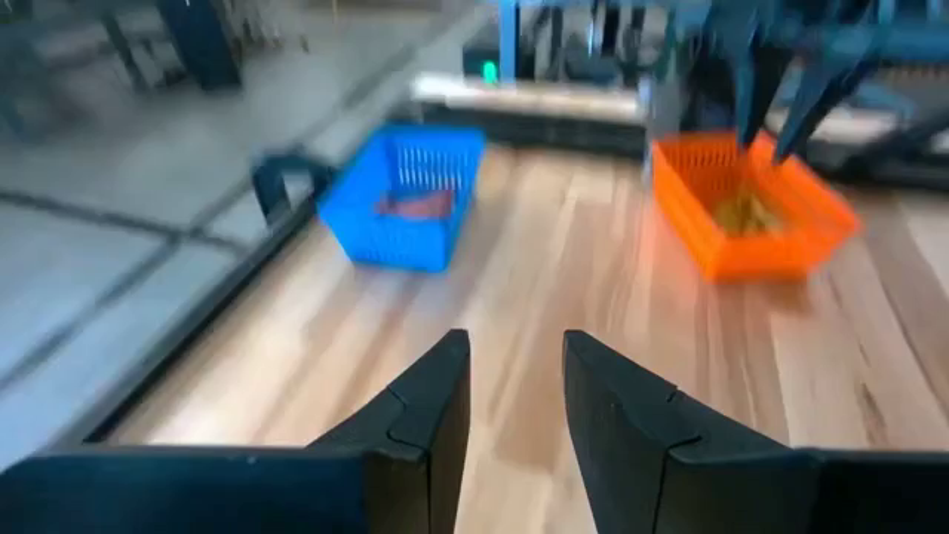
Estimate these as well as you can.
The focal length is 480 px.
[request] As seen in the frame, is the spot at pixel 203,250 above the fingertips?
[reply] yes
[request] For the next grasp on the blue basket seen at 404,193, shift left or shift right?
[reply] left
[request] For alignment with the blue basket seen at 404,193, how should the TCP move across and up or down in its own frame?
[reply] 8.9 centimeters to the left and 4.1 centimeters down
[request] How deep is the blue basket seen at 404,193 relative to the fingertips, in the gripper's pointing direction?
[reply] about 40.6 centimeters
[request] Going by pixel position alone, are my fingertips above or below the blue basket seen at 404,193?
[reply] below
